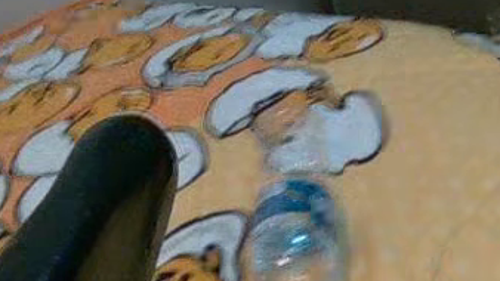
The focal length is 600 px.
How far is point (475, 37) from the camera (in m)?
0.67
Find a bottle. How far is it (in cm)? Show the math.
Pixel: (299, 258)
Opposite edges: (249, 265), (348, 265)
Apparent size = 348 - 249 = 99 px
Actual size ~ 6.7 cm
Distance = focal length * actual size / apparent size = 600 * 6.7 / 99 = 40.6 cm
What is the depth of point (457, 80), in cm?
58.1
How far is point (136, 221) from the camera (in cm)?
8.5
